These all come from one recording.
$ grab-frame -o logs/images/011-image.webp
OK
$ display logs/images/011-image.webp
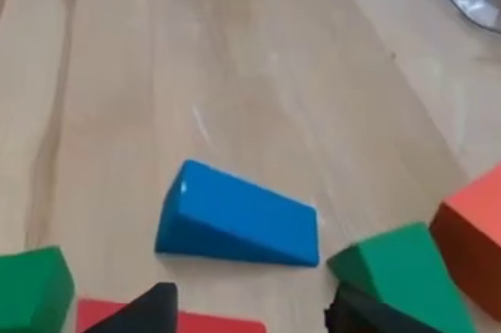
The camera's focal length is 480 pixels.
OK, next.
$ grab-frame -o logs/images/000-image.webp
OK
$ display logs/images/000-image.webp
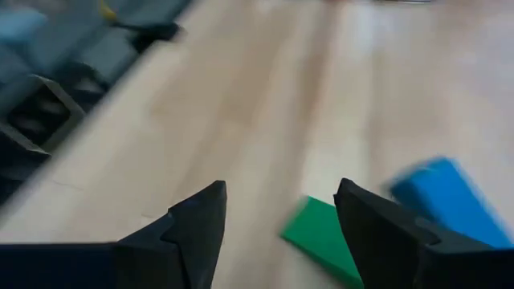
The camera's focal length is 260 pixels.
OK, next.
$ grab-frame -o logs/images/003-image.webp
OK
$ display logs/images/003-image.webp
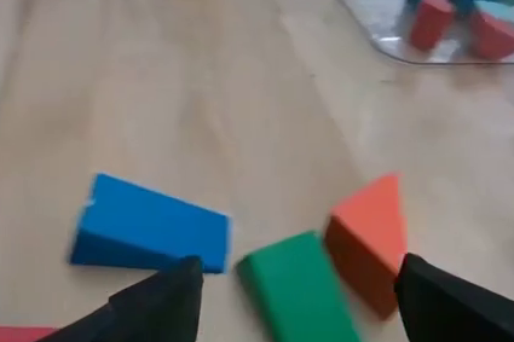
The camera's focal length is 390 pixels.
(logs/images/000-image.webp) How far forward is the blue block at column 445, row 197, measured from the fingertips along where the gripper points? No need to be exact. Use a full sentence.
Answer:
Depth-wise, along the approach, the blue block at column 445, row 197 lies in front of the fingers by 2 cm.
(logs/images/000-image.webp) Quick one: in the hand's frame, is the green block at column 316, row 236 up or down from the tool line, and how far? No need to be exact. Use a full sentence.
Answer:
In the tool frame, the green block at column 316, row 236's up/down displacement from the approach line is 4 cm down.
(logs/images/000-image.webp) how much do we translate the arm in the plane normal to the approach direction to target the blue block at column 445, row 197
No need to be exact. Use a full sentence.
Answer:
The gripper is lined up with the blue block at column 445, row 197 once it moves 9 cm to the right and 2 cm down.
